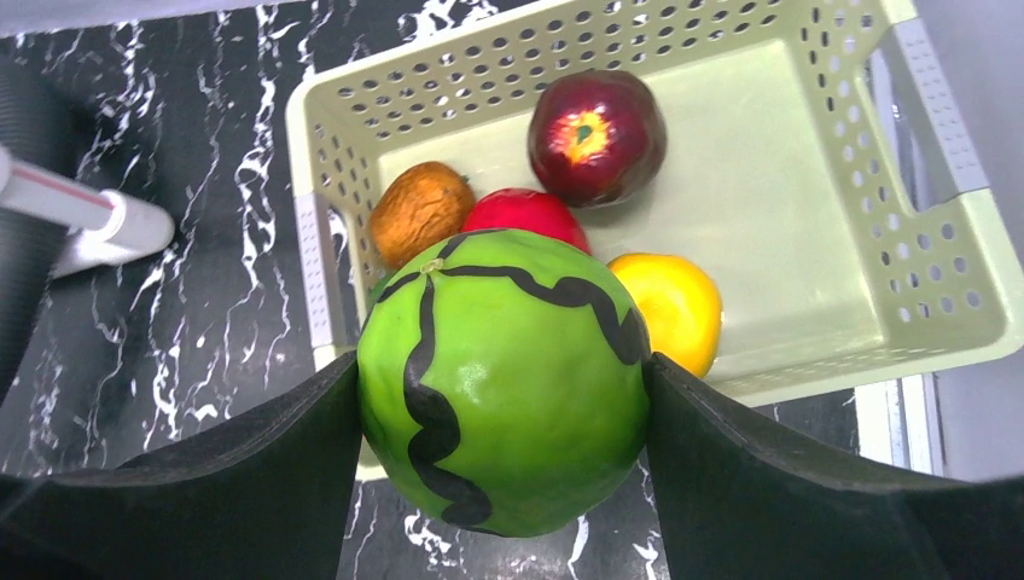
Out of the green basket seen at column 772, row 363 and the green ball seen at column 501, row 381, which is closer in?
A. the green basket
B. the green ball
B
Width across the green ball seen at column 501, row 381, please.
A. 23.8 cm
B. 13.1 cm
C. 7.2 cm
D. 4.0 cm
C
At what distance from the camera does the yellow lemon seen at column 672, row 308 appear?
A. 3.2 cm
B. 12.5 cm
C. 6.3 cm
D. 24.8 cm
D
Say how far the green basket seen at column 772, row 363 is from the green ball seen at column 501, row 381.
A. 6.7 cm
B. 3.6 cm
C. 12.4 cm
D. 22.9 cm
D
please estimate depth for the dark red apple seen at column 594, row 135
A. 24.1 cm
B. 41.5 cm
A
